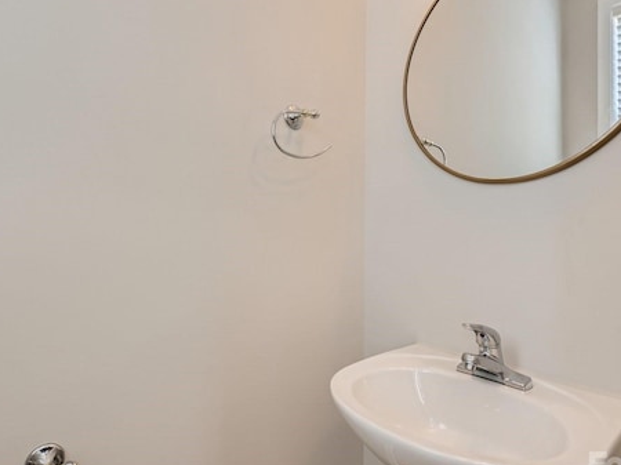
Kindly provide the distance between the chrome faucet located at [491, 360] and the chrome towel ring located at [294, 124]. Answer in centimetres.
63.5
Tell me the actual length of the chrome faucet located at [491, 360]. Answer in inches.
6.8
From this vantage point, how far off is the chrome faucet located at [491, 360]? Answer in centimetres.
89.1
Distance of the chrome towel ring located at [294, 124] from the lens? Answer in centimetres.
107.5
